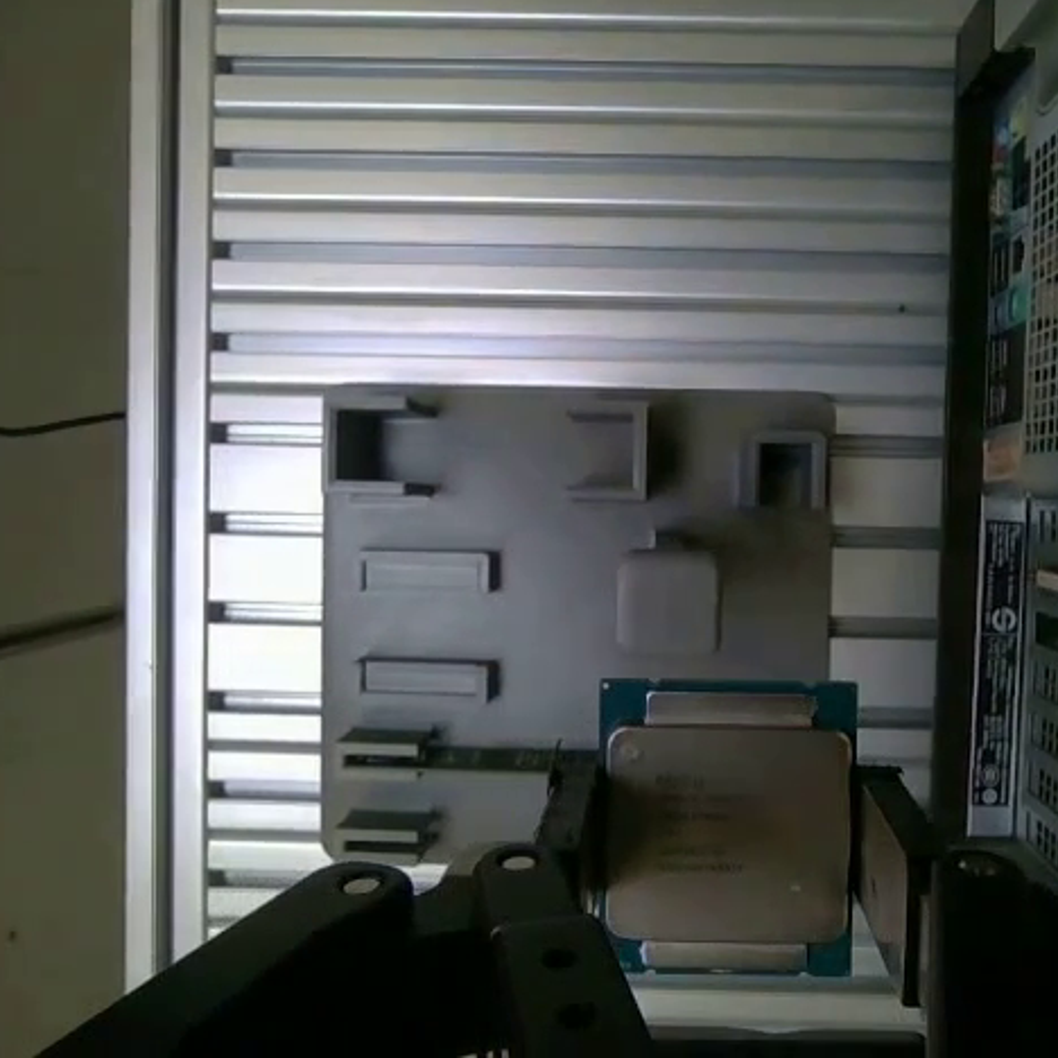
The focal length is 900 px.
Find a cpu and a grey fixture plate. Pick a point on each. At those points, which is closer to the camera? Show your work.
Cpu: pixel (724, 833), depth ~ 15.5 cm
Grey fixture plate: pixel (577, 482), depth ~ 38.1 cm
Compare the depths: 15.5 < 38.1
Closer to the camera: cpu
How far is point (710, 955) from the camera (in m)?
0.156
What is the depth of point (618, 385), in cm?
38.6
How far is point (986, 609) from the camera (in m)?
0.367
